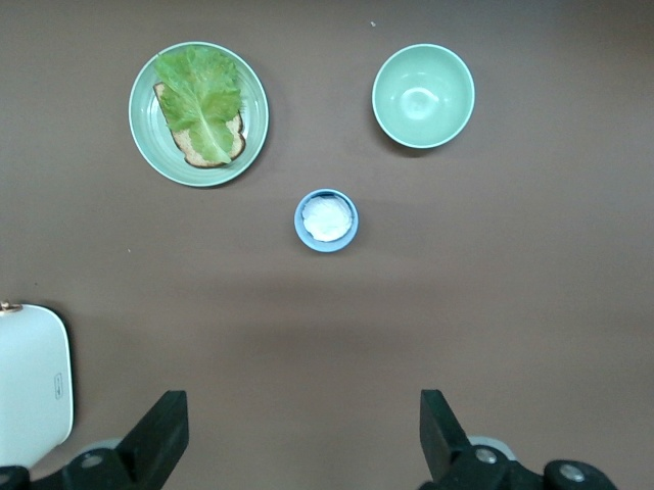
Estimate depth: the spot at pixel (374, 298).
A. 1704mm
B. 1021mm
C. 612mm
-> C
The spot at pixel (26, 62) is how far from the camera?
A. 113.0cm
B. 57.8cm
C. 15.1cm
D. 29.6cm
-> B
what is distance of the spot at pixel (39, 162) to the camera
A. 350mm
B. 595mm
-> B
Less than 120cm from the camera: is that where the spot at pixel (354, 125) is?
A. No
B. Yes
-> B
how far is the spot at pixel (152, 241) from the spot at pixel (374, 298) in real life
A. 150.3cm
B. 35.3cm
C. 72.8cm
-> B
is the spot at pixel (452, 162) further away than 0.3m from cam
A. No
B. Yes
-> B
